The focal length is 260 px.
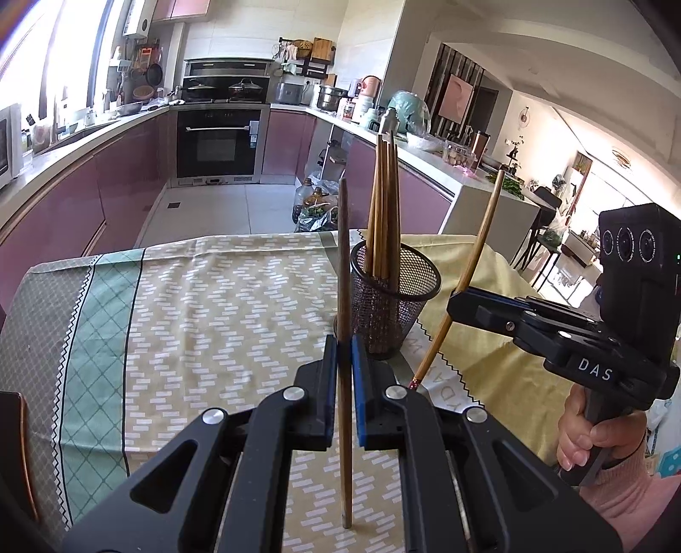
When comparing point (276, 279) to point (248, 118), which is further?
point (248, 118)

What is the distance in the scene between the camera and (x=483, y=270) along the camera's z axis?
47.1 centimetres

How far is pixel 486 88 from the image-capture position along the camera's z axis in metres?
2.952

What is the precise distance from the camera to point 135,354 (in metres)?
0.193

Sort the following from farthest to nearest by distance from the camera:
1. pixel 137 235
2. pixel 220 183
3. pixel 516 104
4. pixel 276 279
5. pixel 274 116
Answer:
pixel 516 104 > pixel 220 183 > pixel 274 116 > pixel 137 235 > pixel 276 279

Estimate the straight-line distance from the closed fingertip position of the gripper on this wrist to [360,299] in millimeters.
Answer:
104

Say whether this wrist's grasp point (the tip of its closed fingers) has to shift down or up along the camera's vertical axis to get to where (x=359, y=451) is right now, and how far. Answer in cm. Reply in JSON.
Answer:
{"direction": "down", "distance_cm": 11.5}

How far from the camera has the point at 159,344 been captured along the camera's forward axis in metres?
0.212

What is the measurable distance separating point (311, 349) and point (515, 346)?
11.72 inches

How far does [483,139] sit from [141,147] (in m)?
1.993

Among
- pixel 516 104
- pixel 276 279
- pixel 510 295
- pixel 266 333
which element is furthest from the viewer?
pixel 516 104

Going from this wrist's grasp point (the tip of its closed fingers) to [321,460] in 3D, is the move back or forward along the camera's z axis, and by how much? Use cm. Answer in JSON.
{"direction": "forward", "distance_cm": 4.4}

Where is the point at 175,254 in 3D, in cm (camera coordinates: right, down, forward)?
(-22.9, -2.9, 30.8)

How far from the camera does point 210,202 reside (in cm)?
188.7

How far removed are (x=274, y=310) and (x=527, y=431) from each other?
34.1 centimetres

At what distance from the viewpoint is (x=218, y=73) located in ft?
5.784

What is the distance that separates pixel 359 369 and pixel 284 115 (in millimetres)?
2421

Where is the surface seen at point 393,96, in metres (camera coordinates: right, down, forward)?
(0.354, -1.240, 1.482)

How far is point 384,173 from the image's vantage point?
249mm

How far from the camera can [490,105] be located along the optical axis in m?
3.184

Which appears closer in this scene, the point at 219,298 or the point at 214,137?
the point at 219,298

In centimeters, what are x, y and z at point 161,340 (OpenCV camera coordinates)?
(-18.5, 6.7, 21.6)

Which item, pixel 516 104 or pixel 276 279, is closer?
pixel 276 279

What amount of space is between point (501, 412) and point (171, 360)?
36.0 cm

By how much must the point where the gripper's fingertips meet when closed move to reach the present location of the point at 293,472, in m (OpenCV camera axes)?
(-0.038, 0.121, 0.031)

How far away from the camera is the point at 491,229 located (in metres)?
0.873

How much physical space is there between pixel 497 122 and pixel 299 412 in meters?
5.055
